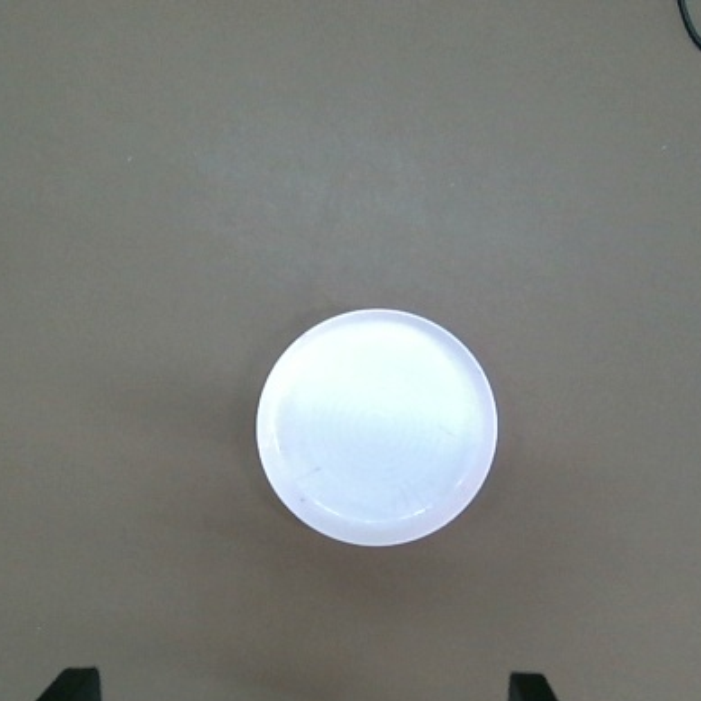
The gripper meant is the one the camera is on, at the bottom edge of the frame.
Along the tool's pointing axis, how far past the tip is the round plate seen at (375, 409) (cm)? Tell me briefly. Answer: 39.2 centimeters forward.
Which way and how far, horizontally and vertically, to line the fingers up with the round plate seen at (375, 409) (cm)? Tell me briefly. Answer: 2.9 centimeters to the right and 3.5 centimeters up, roughly.
